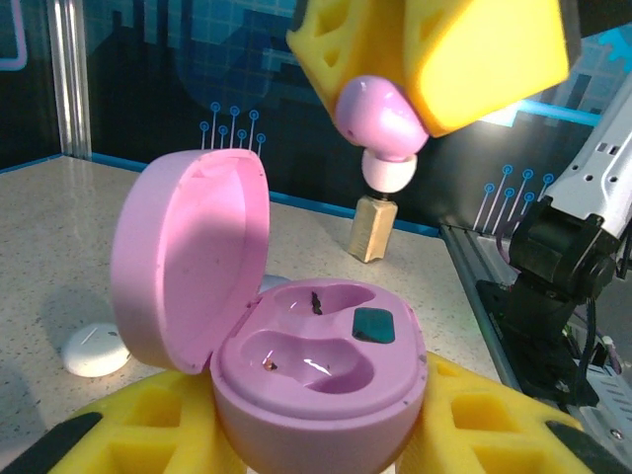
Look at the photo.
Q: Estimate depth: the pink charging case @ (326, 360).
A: 7.4 centimetres
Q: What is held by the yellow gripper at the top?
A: It is a pink earbud with a white tip.
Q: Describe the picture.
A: Yellow grippers hold an open pink earbud case and a pink earbud above a speckled tabletop, with a dark blue patterned panel behind.
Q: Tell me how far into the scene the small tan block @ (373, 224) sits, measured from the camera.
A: 50.2 centimetres
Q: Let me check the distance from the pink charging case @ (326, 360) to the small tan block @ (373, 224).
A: 43.6 centimetres
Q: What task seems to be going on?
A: A pink earbud is being put into or taken out of its open case.
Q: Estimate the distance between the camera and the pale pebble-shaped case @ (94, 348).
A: 28.5 centimetres
